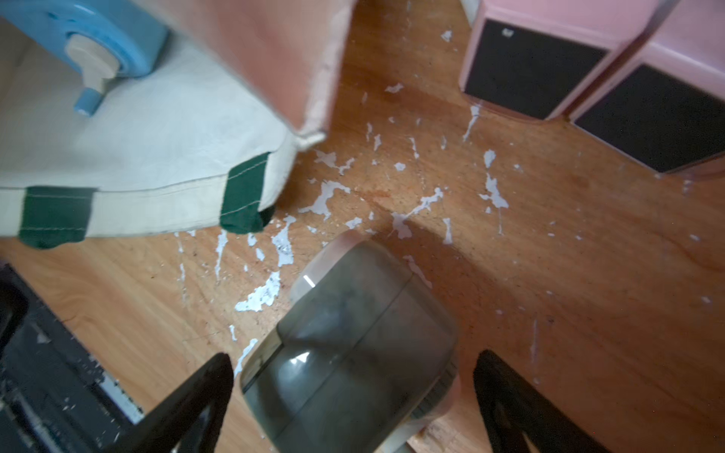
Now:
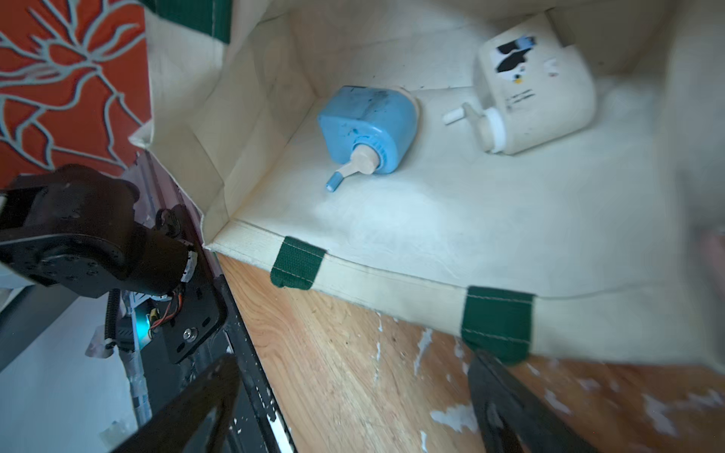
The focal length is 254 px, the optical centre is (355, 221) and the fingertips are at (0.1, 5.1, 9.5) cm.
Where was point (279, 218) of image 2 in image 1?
[17, 167]
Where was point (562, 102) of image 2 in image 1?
out of view
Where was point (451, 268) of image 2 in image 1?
[219, 158]
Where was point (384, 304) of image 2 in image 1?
[168, 222]
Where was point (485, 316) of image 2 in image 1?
[235, 193]
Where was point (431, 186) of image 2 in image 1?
[195, 72]
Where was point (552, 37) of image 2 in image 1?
out of view
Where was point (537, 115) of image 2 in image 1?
out of view
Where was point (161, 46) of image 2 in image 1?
out of view
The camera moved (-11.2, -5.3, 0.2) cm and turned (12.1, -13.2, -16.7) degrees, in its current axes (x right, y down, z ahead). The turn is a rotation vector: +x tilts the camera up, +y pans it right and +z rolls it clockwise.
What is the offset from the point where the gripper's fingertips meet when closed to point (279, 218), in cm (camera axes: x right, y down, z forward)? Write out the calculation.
Match in image 1: (17, 167)
Lens distortion: small
Corrected for the turn = (17, 167) rotated by (-12.1, 13.2, 16.7) degrees = (167, 162)
Shift in x = 167 - 279 = -112 px
Pixels from centre = 167 - 355 = -188 px
Depth = (focal length · move right - pixels from centre · move ahead) / shift = (254 · (-11.2) - (-188) · 0.2) / (-112) = (-2844.8 - (-37.6)) / (-112) = -2807.2 / (-112) = 25.1 cm
Right of the camera = (x - centre x) · depth / focal length = (279 - 355) · 25.1 / 254 = -7.5 cm
Down from the camera = (y - centre y) · depth / focal length = (218 - 221) · 25.1 / 254 = -0.3 cm
From the fingertips = (right, down, depth) - fingertips = (-7.5, -0.3, 25.1) - (0.1, 5.1, 9.5) = (-7.6, -5.4, 15.6) cm
Between the fingers? no
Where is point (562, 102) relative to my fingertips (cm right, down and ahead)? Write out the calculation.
Match in image 1: out of view, so can't triangulate
Depth by eye ≈ 18.3 cm
Right of the camera ≈ 15.0 cm
Down from the camera ≈ -8.0 cm
From the fingertips = (right, down, depth) - fingertips = (15.0, -8.0, 18.3) - (0.1, 5.1, 9.5) = (14.9, -13.1, 8.8) cm
Between the fingers? no
